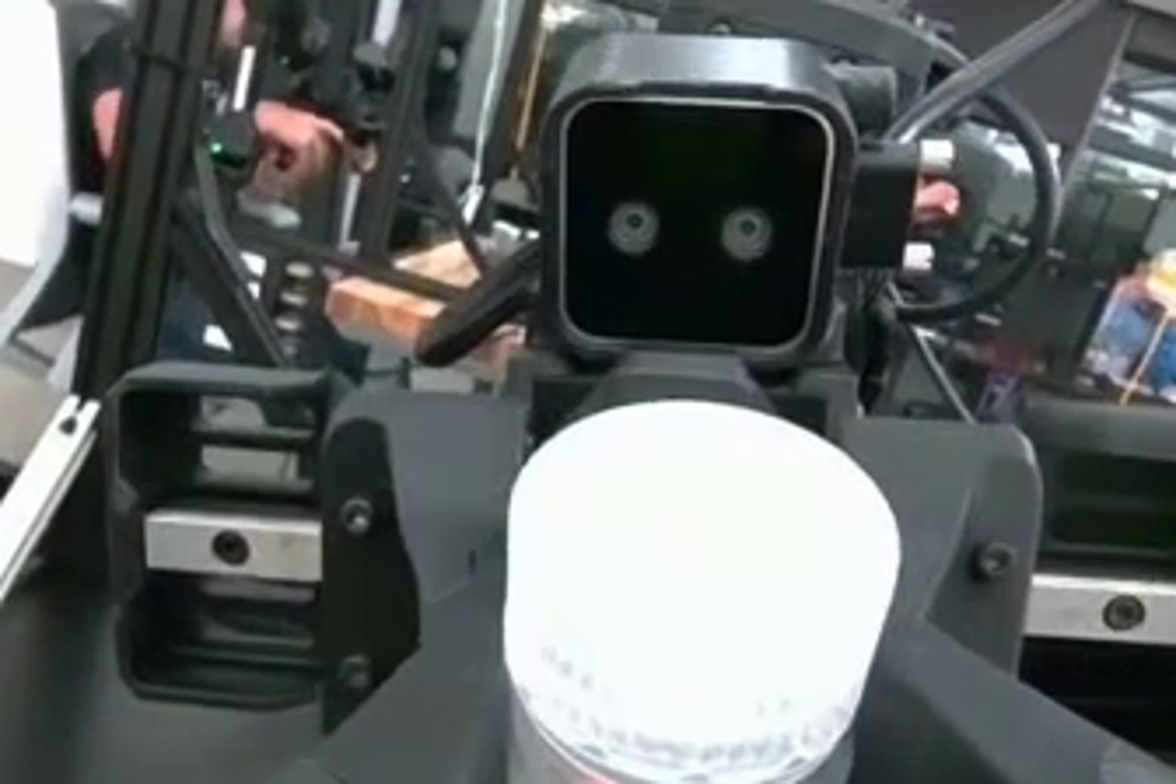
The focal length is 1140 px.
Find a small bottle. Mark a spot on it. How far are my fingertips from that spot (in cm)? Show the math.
Where the fingertips would meet: at (700, 665), depth: about 10.9 cm
Small bottle: at (701, 519), depth: about 8.4 cm
Ahead = object depth - fingertip depth = 8.4 - 10.9 = -2.5 cm
Right of the fingertips: about -0.2 cm
Down from the fingertips: about -1.5 cm
Straight-line distance = sqrt(ahead^2 + right^2 + down^2) = sqrt((-2.5)^2 + (-0.2)^2 + (-1.5)^2) = 2.9 cm
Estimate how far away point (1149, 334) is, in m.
3.517
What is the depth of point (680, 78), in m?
0.169
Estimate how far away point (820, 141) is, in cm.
17.3
